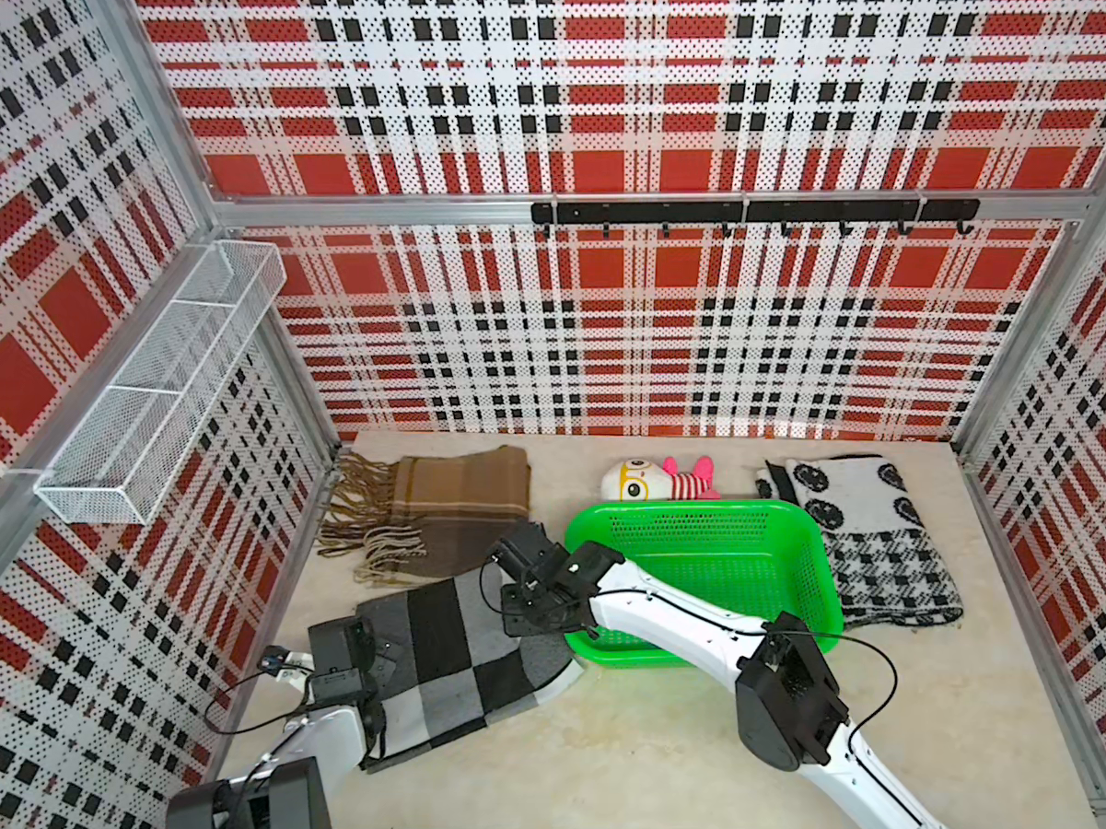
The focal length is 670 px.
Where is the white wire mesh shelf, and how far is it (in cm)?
(101, 472), 68.9 cm
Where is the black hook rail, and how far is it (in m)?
(721, 214), 0.903 m
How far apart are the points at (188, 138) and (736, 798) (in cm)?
107.3
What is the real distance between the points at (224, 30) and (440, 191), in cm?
27.7
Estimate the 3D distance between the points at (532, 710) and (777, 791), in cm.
33.5
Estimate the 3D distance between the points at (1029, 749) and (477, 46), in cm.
110.7
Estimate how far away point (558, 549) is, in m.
0.77
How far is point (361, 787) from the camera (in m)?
0.85
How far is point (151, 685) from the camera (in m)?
0.81
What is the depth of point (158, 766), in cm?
82.7
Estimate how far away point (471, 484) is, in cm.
114.5
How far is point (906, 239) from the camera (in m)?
0.99
